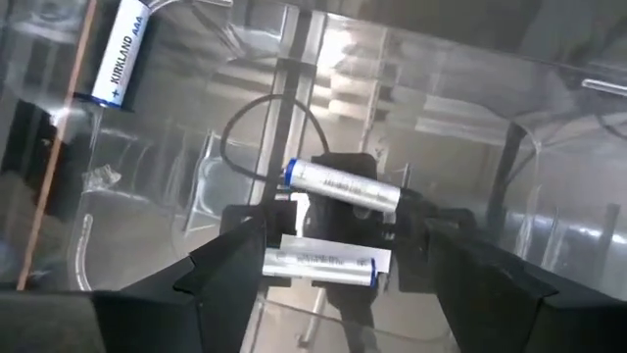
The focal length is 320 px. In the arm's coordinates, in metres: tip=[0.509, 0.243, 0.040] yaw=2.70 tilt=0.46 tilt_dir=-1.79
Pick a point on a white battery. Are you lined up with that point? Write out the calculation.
White battery: pixel (349, 187)
Where the gripper would land: (346, 232)
Error right in the image ~ 0.002 m
Error up in the image ~ 0.017 m
Image right, in the arm's axes = (cos(yaw), sin(yaw)) = (cos(2.70), sin(2.70)) = (-0.904, 0.427)
Image up, in the arm's axes = (-sin(yaw), cos(yaw)) = (-0.427, -0.904)
Move = error right * image right + error up * image up = 0.002 * (-0.904, 0.427) + 0.017 * (-0.427, -0.904) = (-0.009, -0.015) m
Target = tip + move = (0.509, 0.243) + (-0.009, -0.015) = (0.500, 0.228) m
Length of the move = sqrt((-0.009)**2 + (-0.015)**2) = 0.017 m
Lined up (within 0.02 m)? 0.017 < 0.02, so yes
